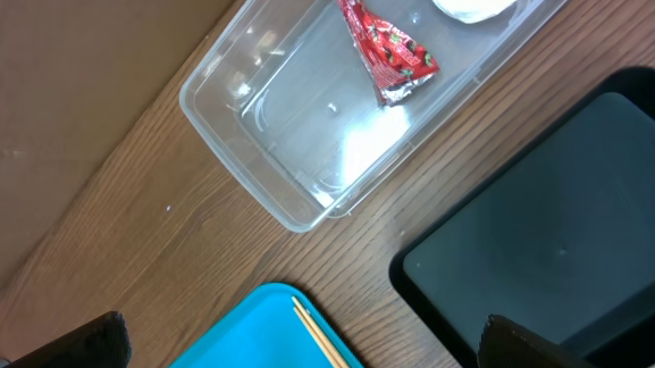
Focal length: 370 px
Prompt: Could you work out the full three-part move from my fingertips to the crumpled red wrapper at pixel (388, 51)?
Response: Along the gripper's own axes, the crumpled red wrapper at pixel (388, 51) is offset from the fingertips by 86 mm to the right, 52 mm up and 332 mm forward.

